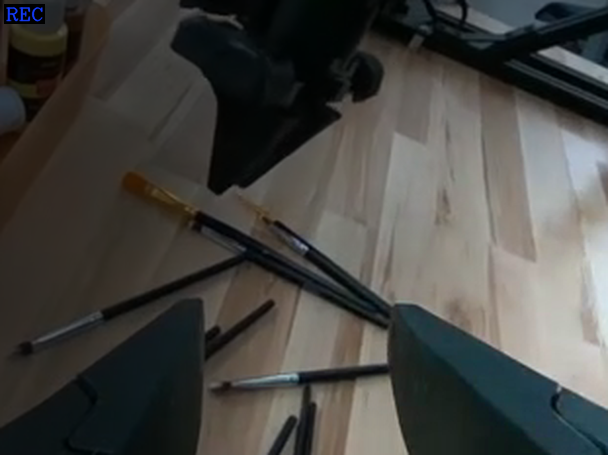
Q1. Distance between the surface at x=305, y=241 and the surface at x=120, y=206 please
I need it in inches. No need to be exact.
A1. 5

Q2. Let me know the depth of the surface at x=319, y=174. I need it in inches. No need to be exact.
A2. 20

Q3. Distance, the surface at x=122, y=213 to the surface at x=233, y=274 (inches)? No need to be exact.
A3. 3

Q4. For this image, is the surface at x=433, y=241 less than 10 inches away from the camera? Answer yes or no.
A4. no

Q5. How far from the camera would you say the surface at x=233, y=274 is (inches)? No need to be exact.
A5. 15

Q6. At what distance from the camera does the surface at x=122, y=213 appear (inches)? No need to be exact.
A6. 15

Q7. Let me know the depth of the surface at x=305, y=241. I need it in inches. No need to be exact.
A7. 17

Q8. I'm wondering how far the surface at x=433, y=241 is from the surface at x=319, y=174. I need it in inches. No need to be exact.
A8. 4

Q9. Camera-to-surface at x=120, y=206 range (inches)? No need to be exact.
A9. 15

